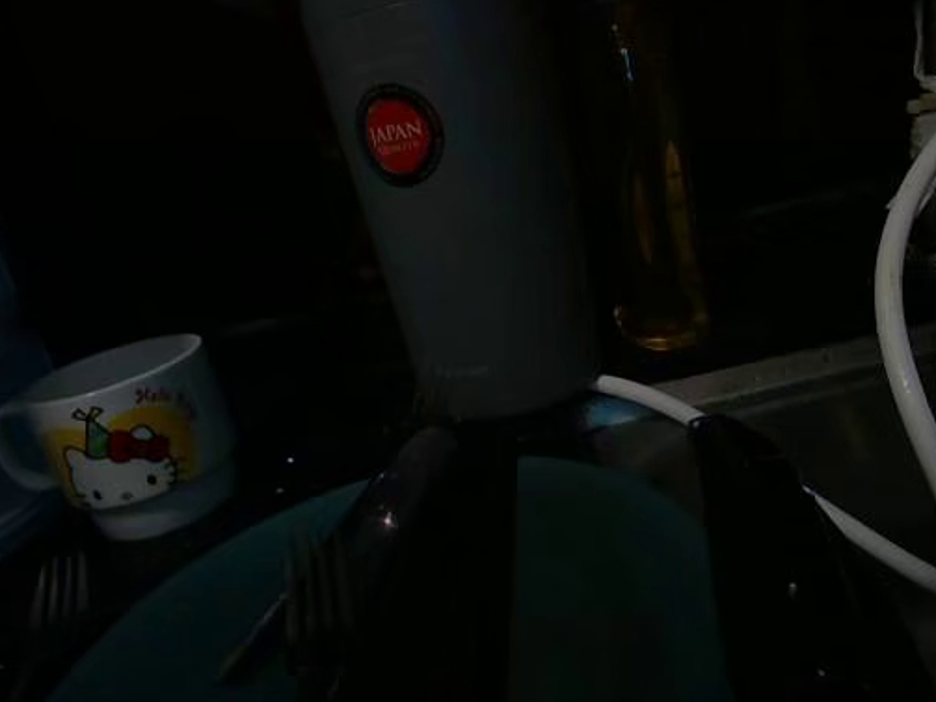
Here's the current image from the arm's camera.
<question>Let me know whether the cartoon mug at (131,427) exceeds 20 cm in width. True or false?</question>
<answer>false</answer>
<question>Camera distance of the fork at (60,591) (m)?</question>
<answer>Its depth is about 0.329 m.</answer>
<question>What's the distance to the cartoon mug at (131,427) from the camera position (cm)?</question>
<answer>About 34.5 cm from the camera.</answer>
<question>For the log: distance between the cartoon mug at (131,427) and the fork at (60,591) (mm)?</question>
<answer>Around 75 mm.</answer>
